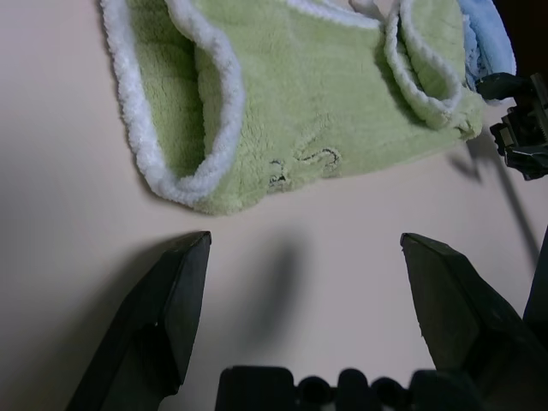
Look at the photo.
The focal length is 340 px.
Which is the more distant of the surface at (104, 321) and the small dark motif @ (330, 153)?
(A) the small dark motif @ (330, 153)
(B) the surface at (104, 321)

(A) the small dark motif @ (330, 153)

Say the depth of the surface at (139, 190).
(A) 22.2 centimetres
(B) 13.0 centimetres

(B) 13.0 centimetres

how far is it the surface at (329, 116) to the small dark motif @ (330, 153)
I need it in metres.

0.021 metres

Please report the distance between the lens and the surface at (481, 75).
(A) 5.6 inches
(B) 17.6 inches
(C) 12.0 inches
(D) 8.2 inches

(B) 17.6 inches

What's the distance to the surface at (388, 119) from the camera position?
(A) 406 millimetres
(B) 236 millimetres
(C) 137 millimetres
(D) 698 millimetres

(B) 236 millimetres

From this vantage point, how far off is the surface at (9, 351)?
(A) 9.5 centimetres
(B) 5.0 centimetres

(A) 9.5 centimetres

